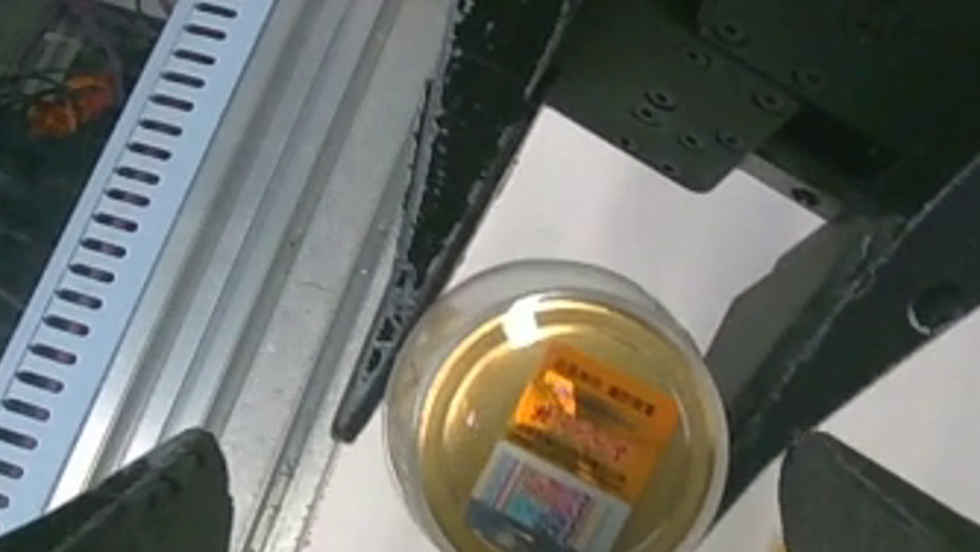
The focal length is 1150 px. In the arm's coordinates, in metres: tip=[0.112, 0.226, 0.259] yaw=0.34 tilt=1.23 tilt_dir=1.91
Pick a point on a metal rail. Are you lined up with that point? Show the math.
Metal rail: pixel (195, 113)
Spot straight below the gripper: (506, 460)
Gap right in the picture ~ -0.124 m
Gap up in the picture ~ 0.195 m
Picture right, in the arm's axes = (cos(yaw), sin(yaw)) = (cos(0.34), sin(0.34)) = (0.943, 0.333)
Picture up, in the arm's axes = (-sin(yaw), cos(yaw)) = (-0.333, 0.943)
Move = gap right * picture right + gap up * picture up = -0.124 * (0.943, 0.333) + 0.195 * (-0.333, 0.943) = (-0.182, 0.143) m
New position = tip + move = (0.112, 0.226) + (-0.182, 0.143) = (-0.070, 0.369) m
Distance to move = sqrt((-0.182)**2 + 0.143**2) = 0.231 m
Lined up (within 0.02 m)? 0.231 >= 0.02, so no
